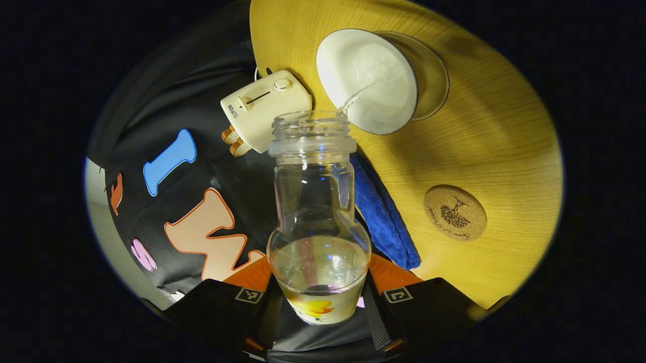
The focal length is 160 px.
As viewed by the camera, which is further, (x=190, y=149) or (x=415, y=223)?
(x=190, y=149)

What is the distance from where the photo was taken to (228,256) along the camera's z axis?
0.432 meters

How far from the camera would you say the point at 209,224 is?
0.440 m

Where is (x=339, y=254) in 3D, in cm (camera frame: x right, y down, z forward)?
(0.8, 4.3, 7.9)

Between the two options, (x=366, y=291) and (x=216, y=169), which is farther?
(x=216, y=169)

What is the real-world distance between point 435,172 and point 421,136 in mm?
56

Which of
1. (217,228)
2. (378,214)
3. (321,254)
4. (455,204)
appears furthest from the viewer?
(217,228)

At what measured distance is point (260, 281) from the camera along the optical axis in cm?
7.9

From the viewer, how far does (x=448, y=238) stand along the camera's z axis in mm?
211

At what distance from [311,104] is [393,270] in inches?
15.48

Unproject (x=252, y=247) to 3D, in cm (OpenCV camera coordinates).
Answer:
(-24.4, 24.5, 47.2)

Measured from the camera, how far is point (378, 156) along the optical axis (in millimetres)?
265

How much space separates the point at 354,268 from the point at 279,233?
0.049 m

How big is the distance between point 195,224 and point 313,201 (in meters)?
0.584

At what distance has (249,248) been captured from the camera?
0.468 meters

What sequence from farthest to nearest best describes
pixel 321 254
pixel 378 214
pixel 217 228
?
pixel 217 228 > pixel 378 214 > pixel 321 254

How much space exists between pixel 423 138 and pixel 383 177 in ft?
0.463

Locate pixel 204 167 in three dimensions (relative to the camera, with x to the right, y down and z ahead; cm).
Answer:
(-43.9, -6.9, 47.3)

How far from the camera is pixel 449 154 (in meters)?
0.134

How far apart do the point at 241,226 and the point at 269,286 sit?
0.479 m

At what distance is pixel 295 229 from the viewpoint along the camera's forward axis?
0.082 metres

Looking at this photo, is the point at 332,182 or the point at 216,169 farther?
the point at 216,169

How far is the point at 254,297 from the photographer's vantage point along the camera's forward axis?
0.199 feet
